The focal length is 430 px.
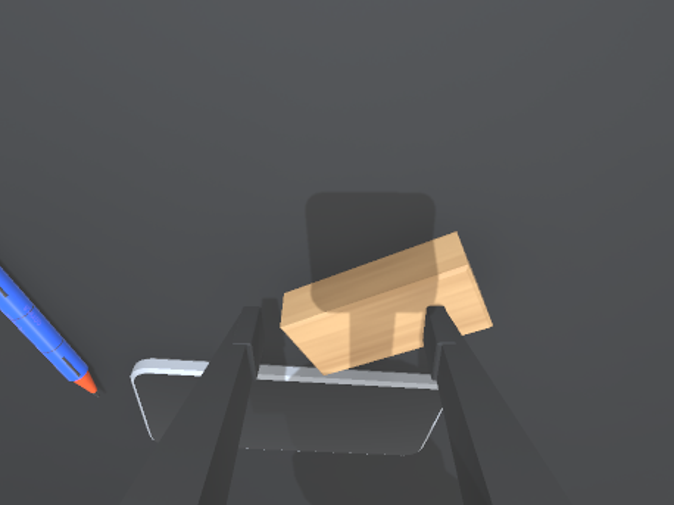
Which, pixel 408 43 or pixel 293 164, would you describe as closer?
pixel 408 43

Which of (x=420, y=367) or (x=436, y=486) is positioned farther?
(x=436, y=486)

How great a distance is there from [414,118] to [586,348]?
148mm

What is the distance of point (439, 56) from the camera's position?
0.117 meters

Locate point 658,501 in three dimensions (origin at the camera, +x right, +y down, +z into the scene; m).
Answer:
(0.243, 0.188, 0.332)

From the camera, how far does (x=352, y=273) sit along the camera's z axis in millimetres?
166

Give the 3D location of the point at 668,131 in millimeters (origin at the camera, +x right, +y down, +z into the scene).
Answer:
(102, -37, 132)

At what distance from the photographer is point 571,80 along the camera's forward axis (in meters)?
0.122

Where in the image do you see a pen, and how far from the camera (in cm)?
[22,311], 17.3 cm

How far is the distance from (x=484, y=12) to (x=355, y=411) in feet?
0.609

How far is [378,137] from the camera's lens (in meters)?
0.133

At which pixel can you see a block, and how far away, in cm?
(383, 305), 15.4 cm

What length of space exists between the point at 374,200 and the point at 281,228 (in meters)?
0.035

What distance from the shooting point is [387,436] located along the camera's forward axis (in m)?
0.243

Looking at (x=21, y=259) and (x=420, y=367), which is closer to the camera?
(x=21, y=259)

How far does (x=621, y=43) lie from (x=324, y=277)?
0.392 ft

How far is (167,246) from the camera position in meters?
0.161

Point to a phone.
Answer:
(305, 407)

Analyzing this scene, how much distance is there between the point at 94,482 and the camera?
0.299 m

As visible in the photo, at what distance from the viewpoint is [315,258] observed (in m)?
0.165
